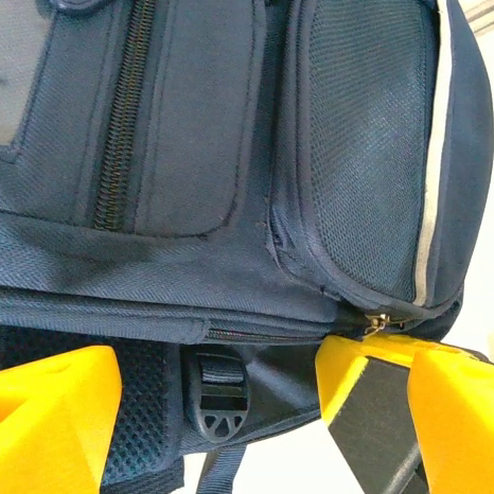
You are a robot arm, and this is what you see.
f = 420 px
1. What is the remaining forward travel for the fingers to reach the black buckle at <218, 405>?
About 47 mm
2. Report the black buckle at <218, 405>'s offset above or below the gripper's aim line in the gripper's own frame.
70 mm down
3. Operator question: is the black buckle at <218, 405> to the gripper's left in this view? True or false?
True
